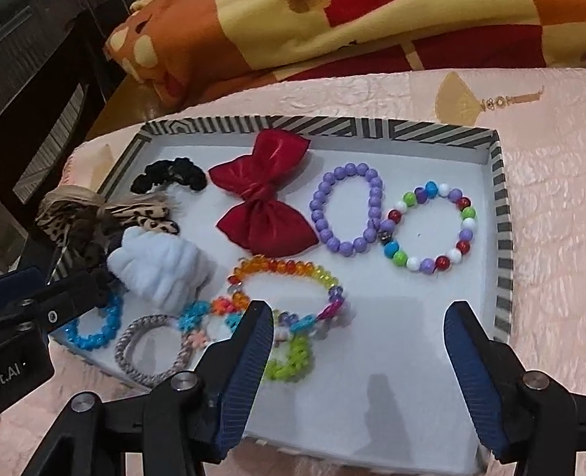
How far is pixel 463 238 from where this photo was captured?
21.8 centimetres

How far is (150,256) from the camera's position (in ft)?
0.79

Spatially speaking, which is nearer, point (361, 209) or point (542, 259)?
point (542, 259)

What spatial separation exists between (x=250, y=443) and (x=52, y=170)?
20.53 inches

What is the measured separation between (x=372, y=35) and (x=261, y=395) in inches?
11.95

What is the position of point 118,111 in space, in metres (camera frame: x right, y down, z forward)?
(-0.266, -0.180, 0.475)

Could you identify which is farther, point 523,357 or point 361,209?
point 361,209

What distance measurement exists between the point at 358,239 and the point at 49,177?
0.51 meters

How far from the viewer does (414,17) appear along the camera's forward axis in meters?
0.27

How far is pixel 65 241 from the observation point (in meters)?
0.28

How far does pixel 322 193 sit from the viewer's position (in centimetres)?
26.5

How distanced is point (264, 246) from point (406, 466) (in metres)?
0.16

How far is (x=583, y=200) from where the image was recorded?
21.1 cm

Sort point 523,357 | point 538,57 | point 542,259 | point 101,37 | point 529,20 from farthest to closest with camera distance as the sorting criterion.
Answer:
point 101,37 > point 538,57 > point 529,20 > point 542,259 > point 523,357

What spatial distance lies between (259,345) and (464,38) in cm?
32.4

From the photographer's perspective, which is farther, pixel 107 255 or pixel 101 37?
pixel 101 37

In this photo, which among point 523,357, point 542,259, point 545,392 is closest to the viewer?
point 545,392

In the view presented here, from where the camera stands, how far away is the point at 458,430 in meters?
0.16

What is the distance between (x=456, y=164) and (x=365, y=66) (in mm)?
139

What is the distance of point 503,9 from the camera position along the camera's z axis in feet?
0.76

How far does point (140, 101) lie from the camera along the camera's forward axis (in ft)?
1.55

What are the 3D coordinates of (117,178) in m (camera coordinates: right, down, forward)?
(-0.170, -0.053, 0.316)

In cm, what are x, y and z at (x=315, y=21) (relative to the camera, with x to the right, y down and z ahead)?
(1.4, -19.9, 29.4)
